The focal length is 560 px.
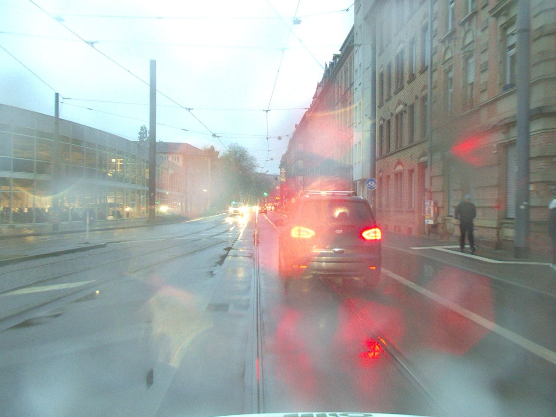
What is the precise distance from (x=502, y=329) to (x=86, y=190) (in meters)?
40.1

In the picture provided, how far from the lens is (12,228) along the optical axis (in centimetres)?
3535

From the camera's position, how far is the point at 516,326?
7491mm

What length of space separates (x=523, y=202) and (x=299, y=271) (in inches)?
337

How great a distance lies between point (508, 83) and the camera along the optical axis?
17902 millimetres

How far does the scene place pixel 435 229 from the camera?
25554mm

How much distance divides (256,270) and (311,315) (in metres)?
1.18

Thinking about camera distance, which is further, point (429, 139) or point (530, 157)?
point (429, 139)

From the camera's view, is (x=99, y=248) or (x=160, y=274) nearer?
(x=160, y=274)

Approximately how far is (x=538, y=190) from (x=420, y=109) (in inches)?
498

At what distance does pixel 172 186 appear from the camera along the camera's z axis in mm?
77049

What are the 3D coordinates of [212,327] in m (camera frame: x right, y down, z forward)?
(-0.84, 1.44, 7.22)

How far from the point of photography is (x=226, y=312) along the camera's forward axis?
26.7 feet

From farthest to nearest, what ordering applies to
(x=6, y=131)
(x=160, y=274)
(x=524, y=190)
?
(x=6, y=131)
(x=524, y=190)
(x=160, y=274)

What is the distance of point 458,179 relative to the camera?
895 inches

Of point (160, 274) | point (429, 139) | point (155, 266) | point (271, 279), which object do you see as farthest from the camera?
point (429, 139)

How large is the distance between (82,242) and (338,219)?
1376 cm

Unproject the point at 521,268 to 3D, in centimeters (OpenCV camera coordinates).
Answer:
(585, 137, 1331)

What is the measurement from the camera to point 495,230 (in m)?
18.8

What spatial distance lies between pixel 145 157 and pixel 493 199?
45255mm

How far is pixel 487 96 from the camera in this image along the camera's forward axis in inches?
770

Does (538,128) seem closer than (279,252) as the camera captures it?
No

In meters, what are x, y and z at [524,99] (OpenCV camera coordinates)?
(6.75, -2.85, 15.10)
